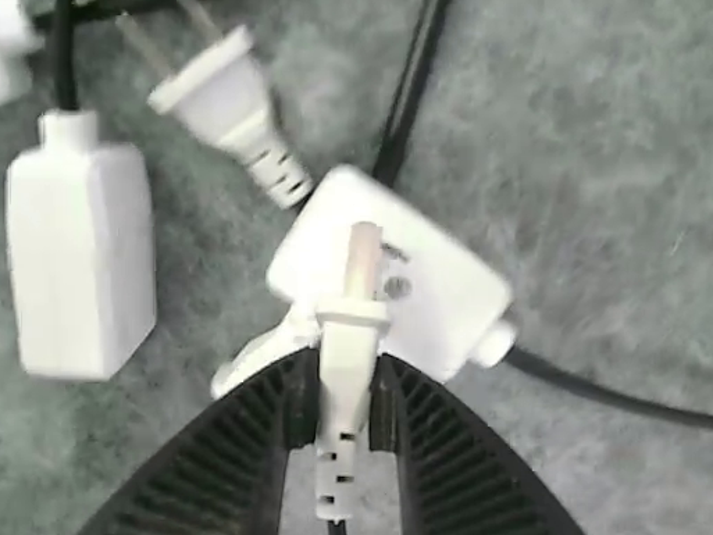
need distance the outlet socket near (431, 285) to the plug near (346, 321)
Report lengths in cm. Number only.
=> 2.4
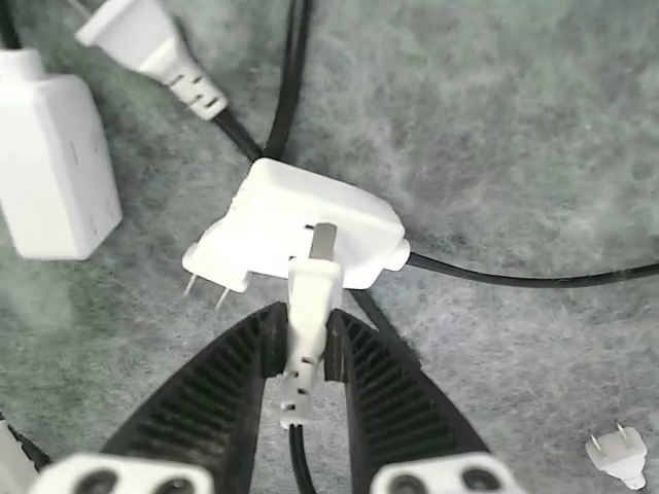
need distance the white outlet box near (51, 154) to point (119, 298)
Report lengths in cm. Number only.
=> 7.3
